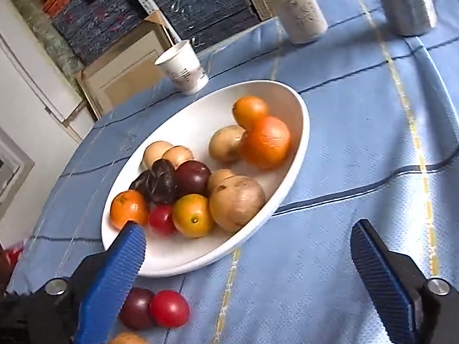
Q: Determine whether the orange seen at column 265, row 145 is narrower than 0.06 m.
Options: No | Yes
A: Yes
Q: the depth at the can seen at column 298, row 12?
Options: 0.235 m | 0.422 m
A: 0.422 m
